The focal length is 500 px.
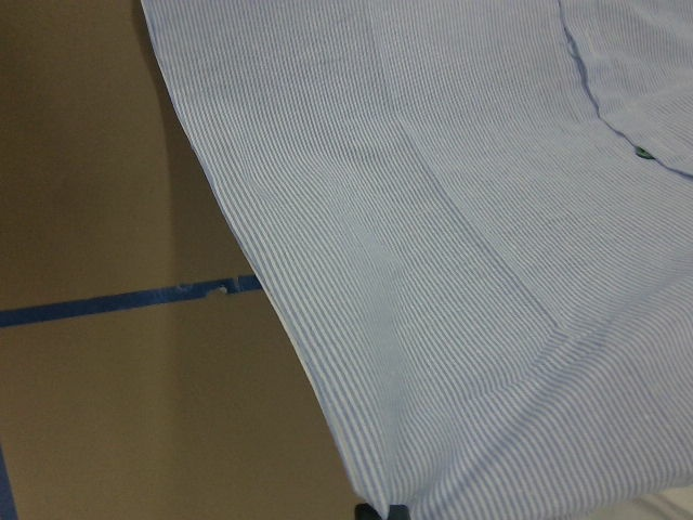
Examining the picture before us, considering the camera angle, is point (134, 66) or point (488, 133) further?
point (488, 133)

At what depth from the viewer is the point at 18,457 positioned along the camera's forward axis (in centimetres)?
31.2

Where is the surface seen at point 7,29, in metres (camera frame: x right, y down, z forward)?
(-0.186, -0.128, 0.274)

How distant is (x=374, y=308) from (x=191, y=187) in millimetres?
151

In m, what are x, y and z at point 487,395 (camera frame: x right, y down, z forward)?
(0.062, 0.058, 0.221)

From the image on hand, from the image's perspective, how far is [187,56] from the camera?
0.29 m

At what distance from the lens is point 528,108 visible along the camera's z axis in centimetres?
33.2

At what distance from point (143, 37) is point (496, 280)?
240 millimetres

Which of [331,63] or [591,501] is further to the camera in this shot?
[331,63]

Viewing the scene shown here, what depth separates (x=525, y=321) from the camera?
248 millimetres

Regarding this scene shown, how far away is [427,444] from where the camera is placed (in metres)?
0.20

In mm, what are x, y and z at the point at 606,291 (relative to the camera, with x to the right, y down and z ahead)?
(139, 16, 269)

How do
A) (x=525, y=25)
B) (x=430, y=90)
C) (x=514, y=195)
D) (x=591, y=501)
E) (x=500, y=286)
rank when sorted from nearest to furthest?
(x=591, y=501)
(x=500, y=286)
(x=514, y=195)
(x=430, y=90)
(x=525, y=25)

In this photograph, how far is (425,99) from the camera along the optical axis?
0.31m

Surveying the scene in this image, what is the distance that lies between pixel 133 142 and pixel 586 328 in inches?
10.70

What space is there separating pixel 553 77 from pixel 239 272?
0.808 feet

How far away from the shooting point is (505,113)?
326 mm

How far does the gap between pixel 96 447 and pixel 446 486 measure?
24.3 cm

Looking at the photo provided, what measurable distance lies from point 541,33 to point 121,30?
0.26 m

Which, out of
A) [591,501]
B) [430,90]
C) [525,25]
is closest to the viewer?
[591,501]

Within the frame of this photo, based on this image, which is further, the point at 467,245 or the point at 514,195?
the point at 514,195

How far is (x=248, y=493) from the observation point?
355mm

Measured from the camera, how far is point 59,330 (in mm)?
306
